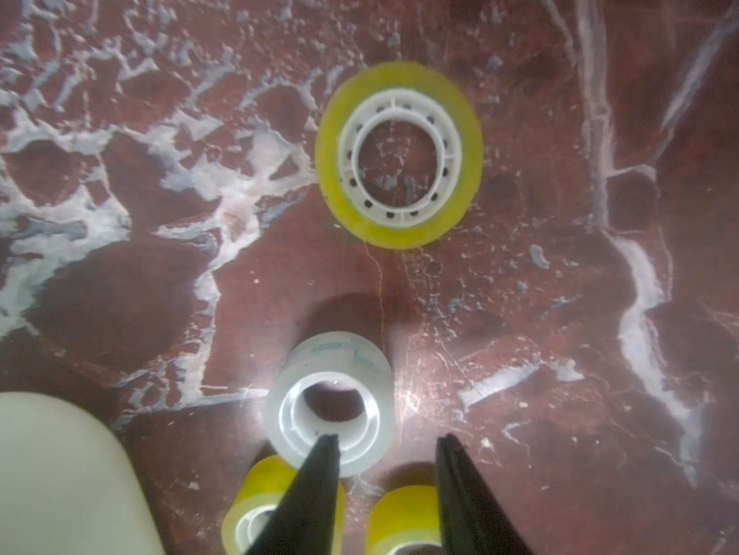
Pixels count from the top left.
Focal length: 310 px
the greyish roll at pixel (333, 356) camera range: 11 centimeters
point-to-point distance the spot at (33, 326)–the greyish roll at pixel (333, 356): 12 centimeters
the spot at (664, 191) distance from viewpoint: 10 centimeters
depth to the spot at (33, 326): 13 centimeters
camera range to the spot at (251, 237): 12 centimeters
